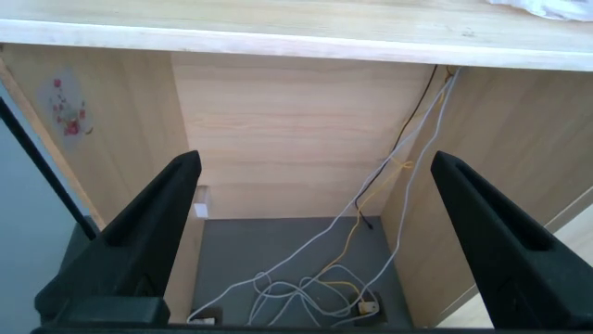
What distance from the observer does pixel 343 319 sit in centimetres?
100.3

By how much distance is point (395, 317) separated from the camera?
1.02 metres

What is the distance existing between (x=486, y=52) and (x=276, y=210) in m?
0.95

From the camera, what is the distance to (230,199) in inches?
43.03

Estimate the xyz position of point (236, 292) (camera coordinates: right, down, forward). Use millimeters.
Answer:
(-191, 382, 1015)

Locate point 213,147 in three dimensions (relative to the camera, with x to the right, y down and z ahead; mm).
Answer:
(-239, -88, 903)

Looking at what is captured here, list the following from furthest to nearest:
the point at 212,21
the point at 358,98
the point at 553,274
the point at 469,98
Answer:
the point at 358,98
the point at 469,98
the point at 212,21
the point at 553,274

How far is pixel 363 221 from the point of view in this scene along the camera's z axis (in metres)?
1.22

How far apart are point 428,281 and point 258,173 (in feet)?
2.05

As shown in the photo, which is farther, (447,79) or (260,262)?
(260,262)

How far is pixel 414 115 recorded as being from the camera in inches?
34.83

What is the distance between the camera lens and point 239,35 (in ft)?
0.87

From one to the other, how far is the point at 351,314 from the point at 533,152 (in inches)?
28.03

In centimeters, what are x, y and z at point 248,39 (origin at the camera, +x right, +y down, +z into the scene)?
(-4.0, -12.1, 26.8)

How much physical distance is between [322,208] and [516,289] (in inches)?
43.62

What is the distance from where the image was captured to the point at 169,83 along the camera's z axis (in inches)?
27.33

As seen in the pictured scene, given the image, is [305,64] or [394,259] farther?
[394,259]

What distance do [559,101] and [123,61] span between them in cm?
74.0

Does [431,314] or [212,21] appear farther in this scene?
[431,314]

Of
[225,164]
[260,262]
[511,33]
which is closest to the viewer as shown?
[511,33]

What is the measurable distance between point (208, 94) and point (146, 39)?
0.52 meters

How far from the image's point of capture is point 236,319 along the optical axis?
97.7 centimetres

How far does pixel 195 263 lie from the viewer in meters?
1.04
